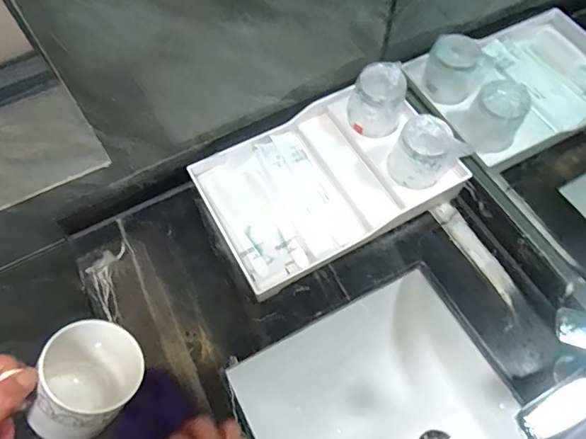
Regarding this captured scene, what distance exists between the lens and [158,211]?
0.648 metres

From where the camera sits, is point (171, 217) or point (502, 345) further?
point (171, 217)

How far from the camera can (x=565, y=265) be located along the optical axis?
55.6 cm

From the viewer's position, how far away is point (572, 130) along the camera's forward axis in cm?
68.5

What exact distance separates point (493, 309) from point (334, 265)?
0.213m

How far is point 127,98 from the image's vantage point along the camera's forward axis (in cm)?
53.4

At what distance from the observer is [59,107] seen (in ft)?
2.041

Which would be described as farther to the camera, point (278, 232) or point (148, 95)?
point (278, 232)

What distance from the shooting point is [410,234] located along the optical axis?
0.630m

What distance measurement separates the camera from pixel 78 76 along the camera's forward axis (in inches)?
19.04

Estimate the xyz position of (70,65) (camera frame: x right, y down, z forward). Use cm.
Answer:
(-22.9, -15.8, 46.9)

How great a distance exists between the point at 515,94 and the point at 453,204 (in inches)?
6.61

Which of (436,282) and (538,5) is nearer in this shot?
(436,282)

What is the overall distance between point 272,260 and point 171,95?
0.244m

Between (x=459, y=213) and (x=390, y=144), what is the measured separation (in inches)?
5.61

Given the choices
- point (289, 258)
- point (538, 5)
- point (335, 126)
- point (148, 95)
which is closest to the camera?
point (148, 95)

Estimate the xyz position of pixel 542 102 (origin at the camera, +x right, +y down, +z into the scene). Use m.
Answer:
(0.388, -0.182, 0.710)

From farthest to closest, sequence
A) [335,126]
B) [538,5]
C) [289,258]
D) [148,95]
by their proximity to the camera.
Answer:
1. [538,5]
2. [335,126]
3. [289,258]
4. [148,95]

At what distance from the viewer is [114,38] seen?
1.539 ft

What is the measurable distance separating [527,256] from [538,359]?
0.126 meters

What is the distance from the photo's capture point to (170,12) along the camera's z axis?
0.475m

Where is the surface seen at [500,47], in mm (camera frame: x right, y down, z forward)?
(344, -286, 756)

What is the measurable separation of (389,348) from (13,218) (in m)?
0.532
